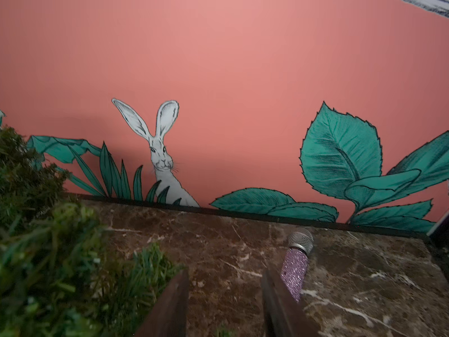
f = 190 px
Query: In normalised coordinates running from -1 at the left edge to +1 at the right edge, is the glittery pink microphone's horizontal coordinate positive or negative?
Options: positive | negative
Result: positive
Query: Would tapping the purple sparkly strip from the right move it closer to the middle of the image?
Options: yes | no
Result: yes
